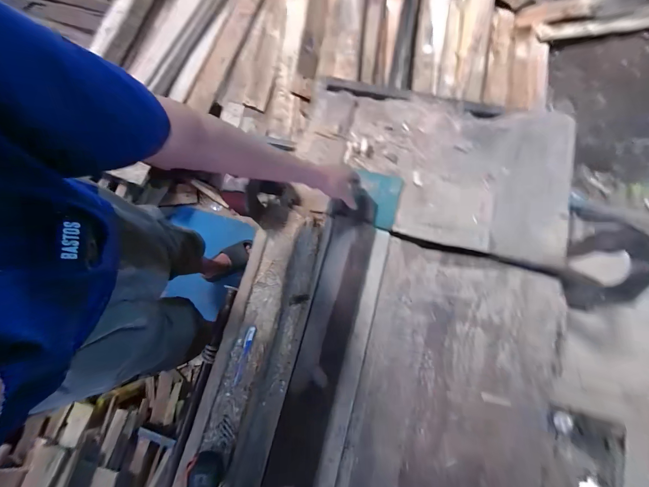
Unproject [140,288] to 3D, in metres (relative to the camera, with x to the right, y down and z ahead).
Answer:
(-0.376, 0.091, 0.576)

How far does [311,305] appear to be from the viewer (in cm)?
62.4

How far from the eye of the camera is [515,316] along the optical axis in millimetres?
647

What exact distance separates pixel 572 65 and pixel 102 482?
2650mm

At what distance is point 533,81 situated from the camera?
1607 mm

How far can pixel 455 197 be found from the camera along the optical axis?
70.7 centimetres

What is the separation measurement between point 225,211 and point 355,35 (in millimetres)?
943

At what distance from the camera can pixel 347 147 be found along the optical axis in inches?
29.68

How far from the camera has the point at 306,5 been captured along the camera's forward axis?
1.218 m

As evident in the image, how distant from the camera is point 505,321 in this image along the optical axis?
64.1cm

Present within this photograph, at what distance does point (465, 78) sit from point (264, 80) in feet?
3.285

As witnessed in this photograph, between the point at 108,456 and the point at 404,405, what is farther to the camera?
the point at 108,456

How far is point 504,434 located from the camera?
2.057 ft

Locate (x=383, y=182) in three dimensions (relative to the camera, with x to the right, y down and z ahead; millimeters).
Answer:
(149, -153, 708)

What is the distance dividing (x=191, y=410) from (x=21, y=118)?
24.14 inches

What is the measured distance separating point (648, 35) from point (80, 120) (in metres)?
2.627

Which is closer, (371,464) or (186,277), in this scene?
(371,464)

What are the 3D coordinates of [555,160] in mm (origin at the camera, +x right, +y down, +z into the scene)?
(587, -211, 716)

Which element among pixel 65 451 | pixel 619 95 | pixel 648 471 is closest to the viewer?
pixel 65 451

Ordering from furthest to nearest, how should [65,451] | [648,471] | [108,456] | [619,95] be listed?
[619,95] → [648,471] → [108,456] → [65,451]

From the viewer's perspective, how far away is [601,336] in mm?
717

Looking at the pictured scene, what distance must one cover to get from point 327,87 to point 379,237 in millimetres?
468
